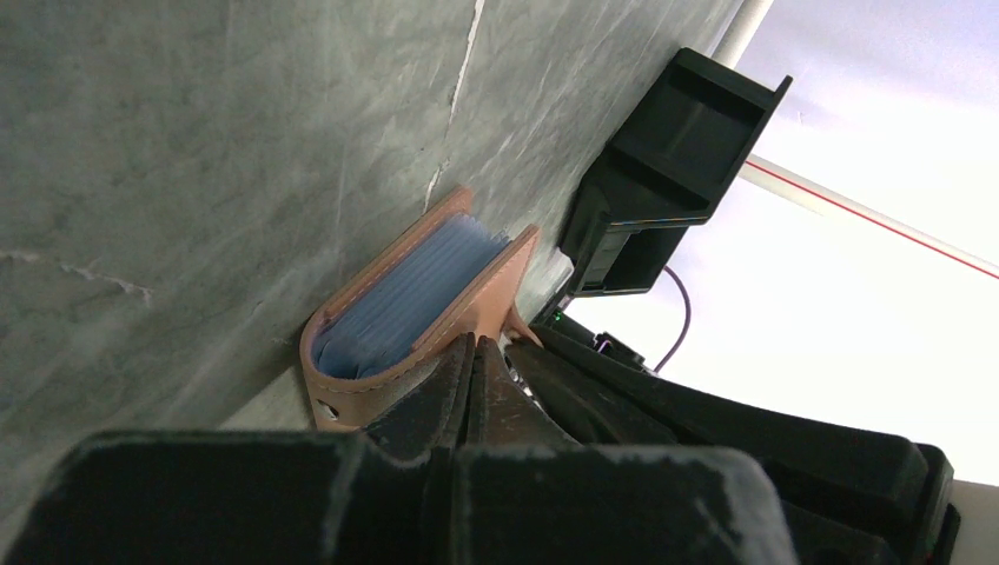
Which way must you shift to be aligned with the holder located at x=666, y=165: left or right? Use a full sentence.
With the gripper as reference, the holder located at x=666, y=165 sits to the right.

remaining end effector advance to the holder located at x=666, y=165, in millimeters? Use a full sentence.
The fingertips would draw level with the holder located at x=666, y=165 after a forward move of 176 mm.

